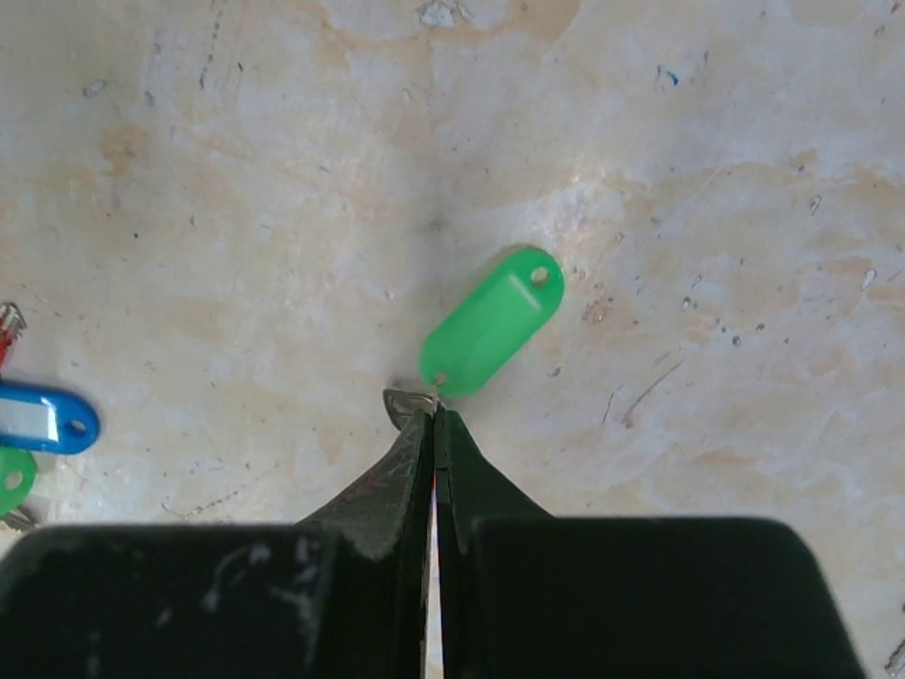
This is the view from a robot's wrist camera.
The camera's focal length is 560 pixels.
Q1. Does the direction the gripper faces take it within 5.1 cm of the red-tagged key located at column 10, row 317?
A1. No

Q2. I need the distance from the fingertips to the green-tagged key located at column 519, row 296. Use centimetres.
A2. 4.0

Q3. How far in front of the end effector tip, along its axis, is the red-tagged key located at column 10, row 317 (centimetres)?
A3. 2.9

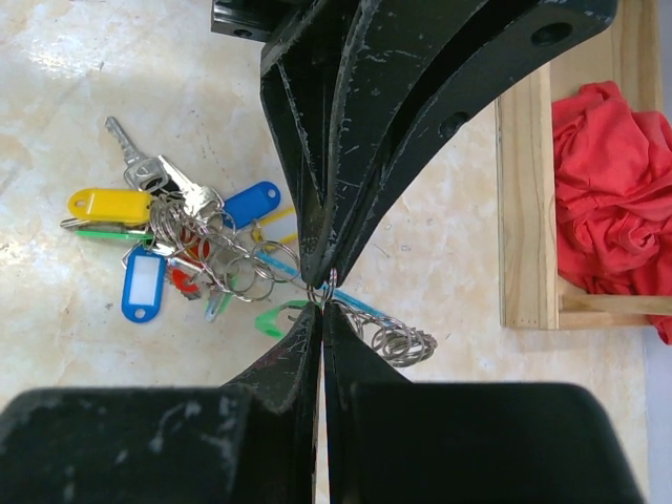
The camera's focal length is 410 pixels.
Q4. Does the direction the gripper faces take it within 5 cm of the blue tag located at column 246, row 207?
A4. No

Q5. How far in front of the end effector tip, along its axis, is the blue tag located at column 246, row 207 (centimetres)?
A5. 13.0

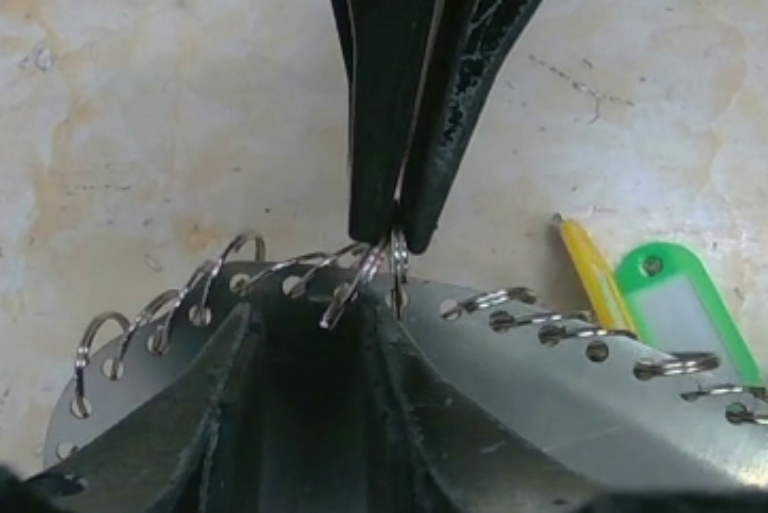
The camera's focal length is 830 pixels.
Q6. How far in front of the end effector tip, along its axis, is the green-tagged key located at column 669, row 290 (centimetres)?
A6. 4.0

